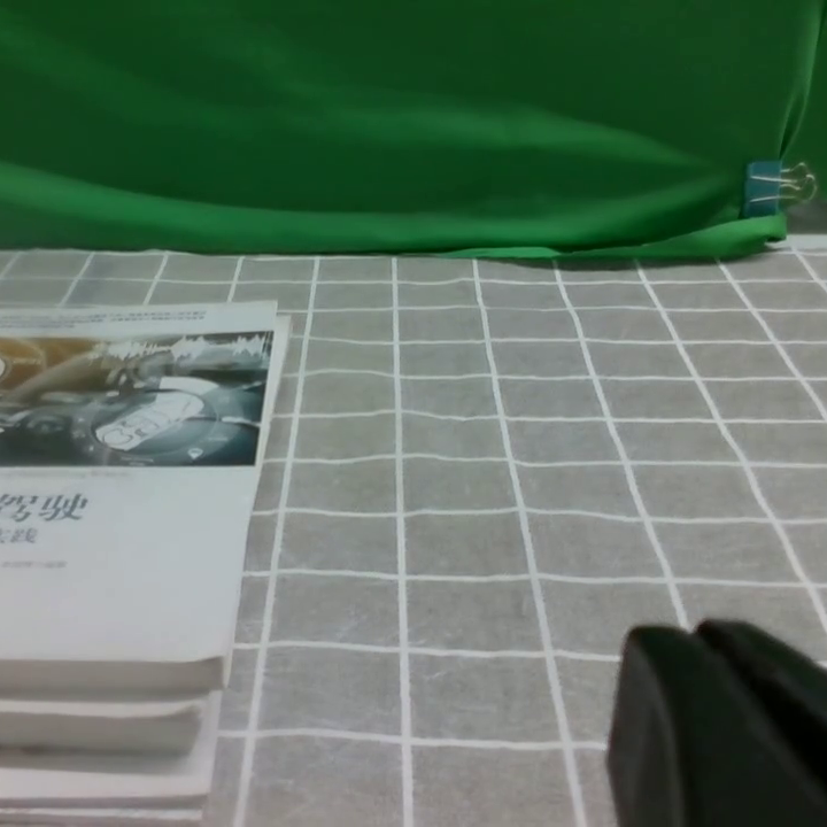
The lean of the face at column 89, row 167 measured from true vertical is 3 deg.
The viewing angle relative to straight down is 59 deg.
